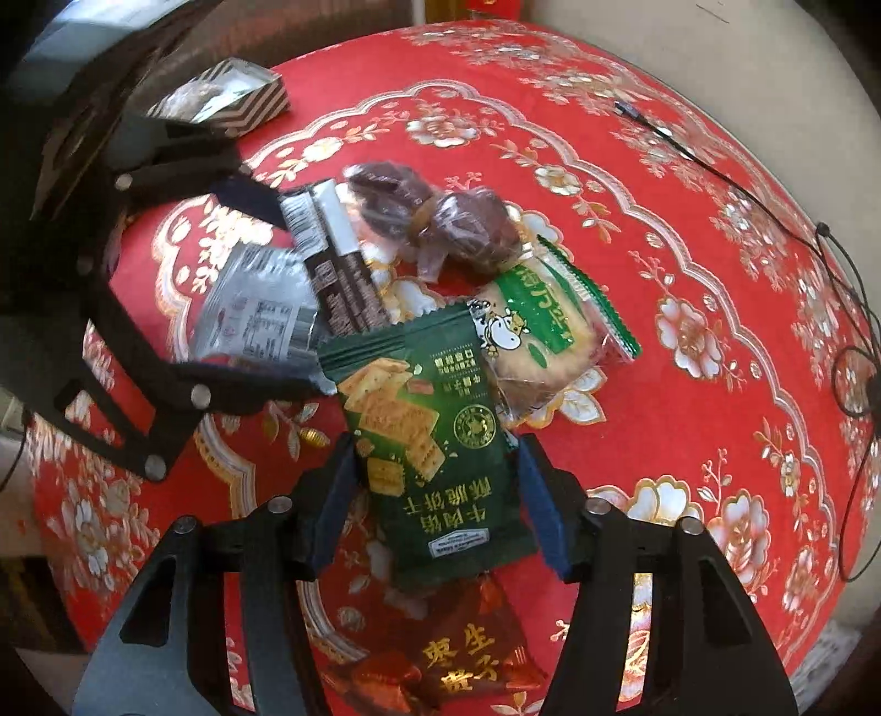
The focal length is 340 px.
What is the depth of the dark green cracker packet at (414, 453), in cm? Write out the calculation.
Real span ≈ 4.6 cm
Edge pixels: (366, 467), (502, 429)
Span in pixels = sqrt((502 - 366)^2 + (467 - 429)^2) = 141 px
Depth = focal length * real span / span in pixels = 340 * 4.6 / 141 = 11.1 cm
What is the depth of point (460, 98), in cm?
20.7
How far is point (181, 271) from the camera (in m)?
0.16
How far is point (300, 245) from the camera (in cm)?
11.8
